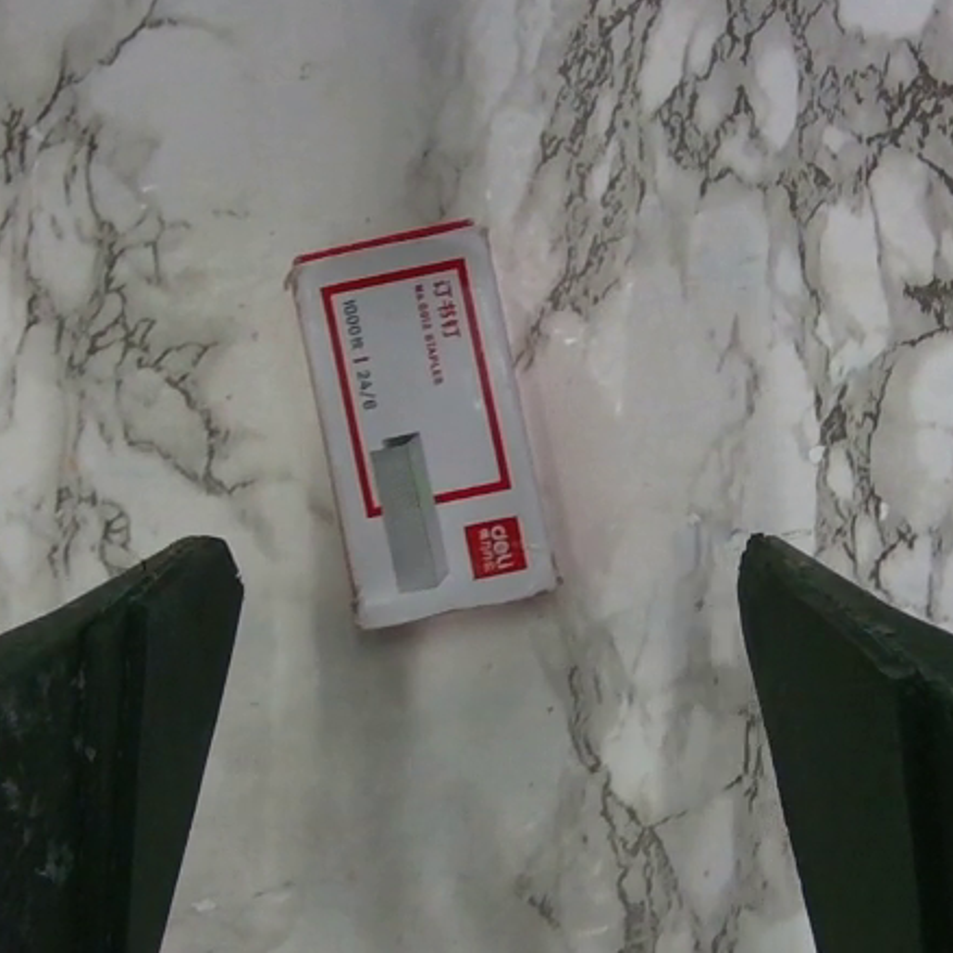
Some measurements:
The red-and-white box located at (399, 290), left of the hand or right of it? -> I'd say left.
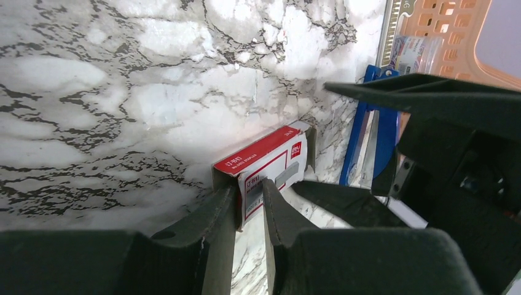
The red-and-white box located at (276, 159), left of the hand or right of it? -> I'd say right.
